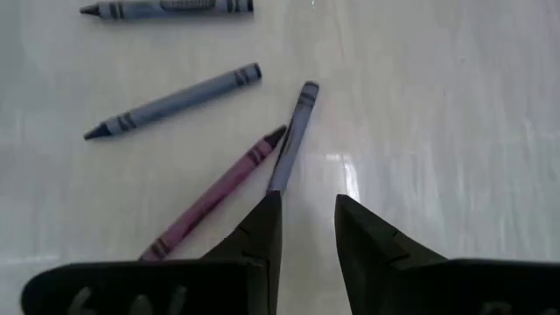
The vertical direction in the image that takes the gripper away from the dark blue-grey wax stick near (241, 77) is down.
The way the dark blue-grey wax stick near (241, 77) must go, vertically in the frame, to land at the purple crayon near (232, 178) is down.
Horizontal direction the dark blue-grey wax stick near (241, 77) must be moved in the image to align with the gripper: right.
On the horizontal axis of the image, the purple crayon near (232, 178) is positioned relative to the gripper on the left.
